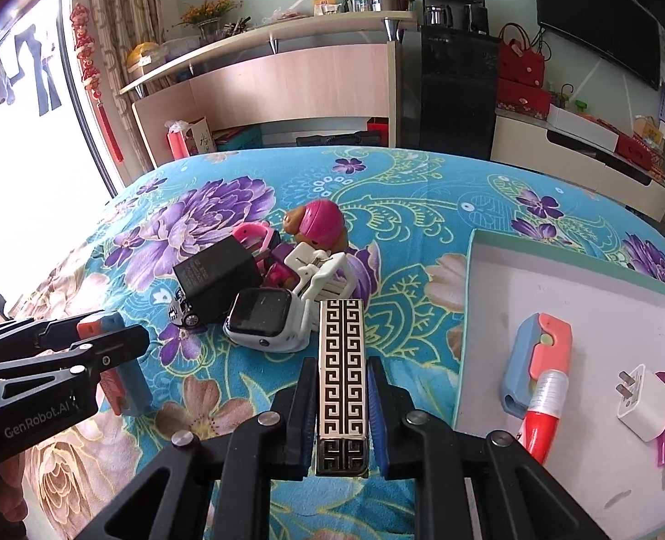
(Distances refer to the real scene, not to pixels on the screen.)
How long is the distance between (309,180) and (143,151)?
1412mm

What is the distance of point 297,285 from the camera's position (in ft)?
0.579

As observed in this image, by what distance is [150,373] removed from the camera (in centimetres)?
16.6

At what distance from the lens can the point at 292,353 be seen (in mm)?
175

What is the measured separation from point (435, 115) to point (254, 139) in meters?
1.102

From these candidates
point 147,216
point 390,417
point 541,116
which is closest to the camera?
point 390,417

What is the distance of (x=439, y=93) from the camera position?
0.931m

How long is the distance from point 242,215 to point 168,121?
1.368 m

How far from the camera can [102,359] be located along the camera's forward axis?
0.098 m

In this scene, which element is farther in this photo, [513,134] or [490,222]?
[513,134]

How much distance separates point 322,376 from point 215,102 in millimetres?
1764

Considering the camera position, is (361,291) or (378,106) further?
(378,106)

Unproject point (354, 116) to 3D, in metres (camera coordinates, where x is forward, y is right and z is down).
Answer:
(1.277, 0.106, -0.788)

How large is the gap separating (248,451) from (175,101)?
1757 millimetres

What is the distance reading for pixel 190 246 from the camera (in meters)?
0.272

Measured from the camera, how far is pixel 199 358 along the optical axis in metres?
0.176

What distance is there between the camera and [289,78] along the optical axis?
1.185 metres

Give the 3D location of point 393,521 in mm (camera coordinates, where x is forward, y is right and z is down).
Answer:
(94, 30, 123)

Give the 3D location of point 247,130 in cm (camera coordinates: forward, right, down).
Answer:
(149.9, -51.3, -85.7)

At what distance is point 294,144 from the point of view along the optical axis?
1609 millimetres

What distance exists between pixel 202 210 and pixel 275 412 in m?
0.312

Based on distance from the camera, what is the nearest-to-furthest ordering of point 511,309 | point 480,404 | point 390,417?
point 390,417 < point 480,404 < point 511,309

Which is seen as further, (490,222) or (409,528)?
(490,222)
